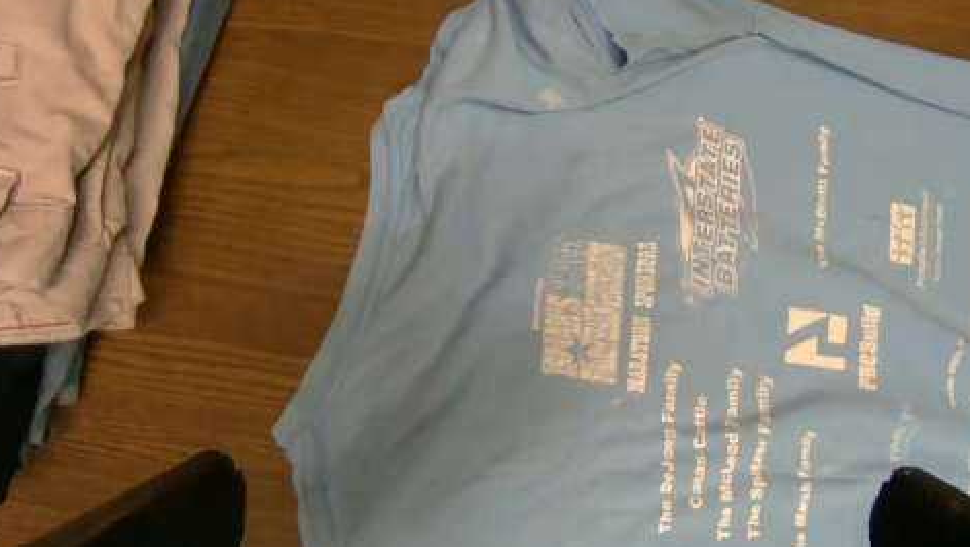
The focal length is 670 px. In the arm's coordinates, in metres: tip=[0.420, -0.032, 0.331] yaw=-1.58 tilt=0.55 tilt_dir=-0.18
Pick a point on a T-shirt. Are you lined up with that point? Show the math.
T-shirt: pixel (728, 295)
Where the gripper would land: (504, 353)
Gap right in the image: about 0.150 m
Gap up in the image: about 0.039 m
Image right, in the arm's axes = (cos(yaw), sin(yaw)) = (cos(-1.58), sin(-1.58)) = (-0.009, -1.000)
Image up, in the arm's axes = (-sin(yaw), cos(yaw)) = (1.000, -0.009)
Move = gap right * image right + gap up * image up = 0.150 * (-0.009, -1.000) + 0.039 * (1.000, -0.009) = (0.038, -0.150) m
Target = tip + move = (0.420, -0.032) + (0.038, -0.150) = (0.458, -0.182) m
Distance to move = sqrt(0.038^2 + (-0.150)^2) = 0.155 m
Lined up (within 0.02 m)? 0.155 >= 0.02, so no
